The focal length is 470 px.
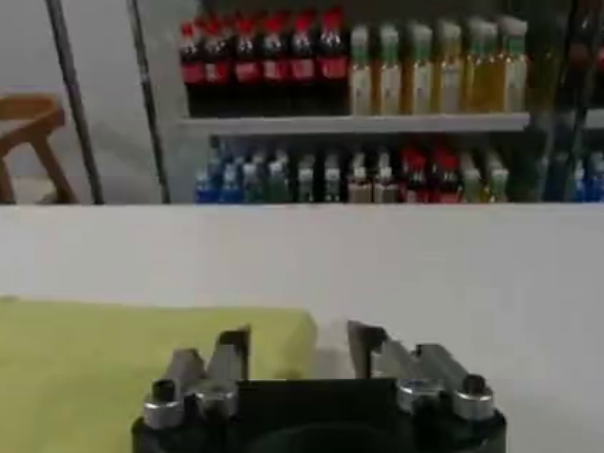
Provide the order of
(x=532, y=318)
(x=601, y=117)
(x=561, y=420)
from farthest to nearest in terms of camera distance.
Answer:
(x=601, y=117) > (x=532, y=318) > (x=561, y=420)

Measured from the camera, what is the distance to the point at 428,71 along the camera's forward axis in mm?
1147

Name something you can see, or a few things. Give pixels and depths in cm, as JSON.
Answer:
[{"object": "T-shirt", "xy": [43, 381], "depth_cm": 29.2}]

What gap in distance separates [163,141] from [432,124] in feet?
2.220

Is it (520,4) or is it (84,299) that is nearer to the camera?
(84,299)

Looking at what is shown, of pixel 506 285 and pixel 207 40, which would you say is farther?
pixel 207 40

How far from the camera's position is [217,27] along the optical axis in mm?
1228

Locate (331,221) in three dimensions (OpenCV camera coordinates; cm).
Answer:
(2.9, -0.5, 48.7)

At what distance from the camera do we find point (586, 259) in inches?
15.56

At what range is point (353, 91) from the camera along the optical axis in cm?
118.4

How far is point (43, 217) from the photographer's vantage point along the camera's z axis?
0.539 meters

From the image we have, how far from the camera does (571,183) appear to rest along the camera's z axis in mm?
1108

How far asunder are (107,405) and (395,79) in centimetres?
106.4

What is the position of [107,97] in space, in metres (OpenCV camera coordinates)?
(-0.782, -0.516, 1.882)

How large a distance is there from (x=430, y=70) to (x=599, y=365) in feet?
3.233

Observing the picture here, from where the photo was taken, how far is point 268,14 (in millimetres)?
1277

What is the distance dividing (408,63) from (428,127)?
0.161m

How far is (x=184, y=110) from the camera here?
1247 mm
